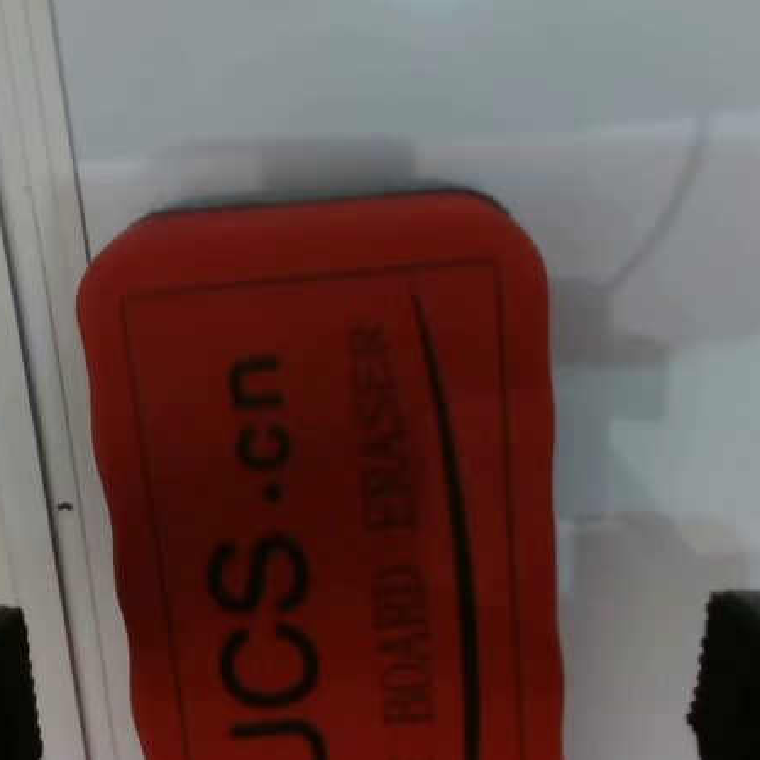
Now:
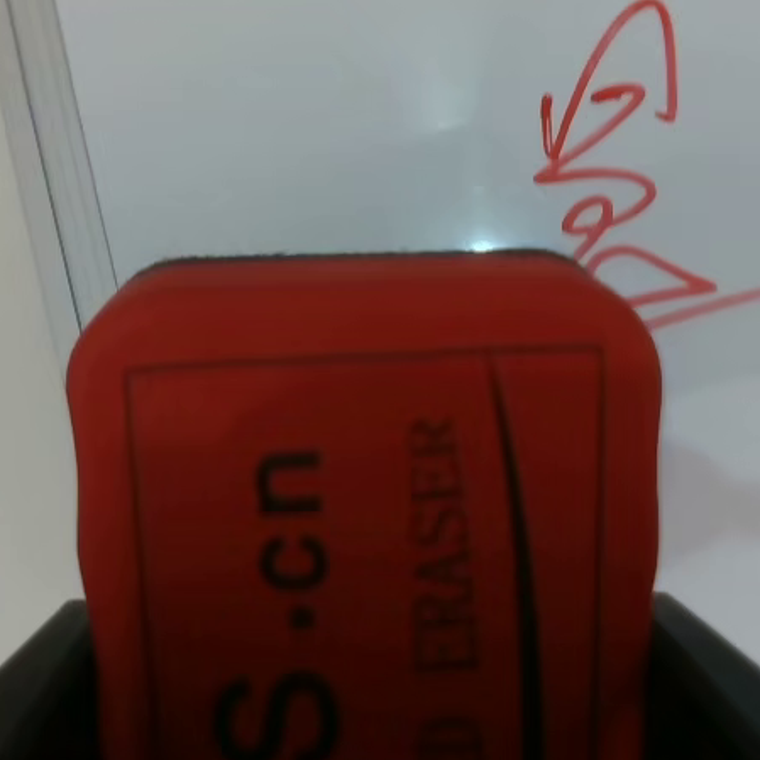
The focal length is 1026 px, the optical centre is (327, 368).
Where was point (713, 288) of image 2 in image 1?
out of view
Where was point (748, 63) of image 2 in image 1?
out of view
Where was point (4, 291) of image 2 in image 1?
out of view
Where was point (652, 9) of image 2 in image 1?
out of view
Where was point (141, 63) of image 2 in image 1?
out of view
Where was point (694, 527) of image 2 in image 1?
out of view
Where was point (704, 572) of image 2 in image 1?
out of view
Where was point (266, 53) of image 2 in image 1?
out of view
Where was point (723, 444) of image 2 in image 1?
out of view
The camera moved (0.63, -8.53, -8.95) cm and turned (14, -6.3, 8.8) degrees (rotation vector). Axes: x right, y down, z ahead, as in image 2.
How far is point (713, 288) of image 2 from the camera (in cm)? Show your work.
Same point in image 1: out of view, so can't triangulate
Depth ≈ 22.7 cm
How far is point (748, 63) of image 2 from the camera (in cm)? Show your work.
Same point in image 1: out of view, so can't triangulate
Depth ≈ 22.6 cm
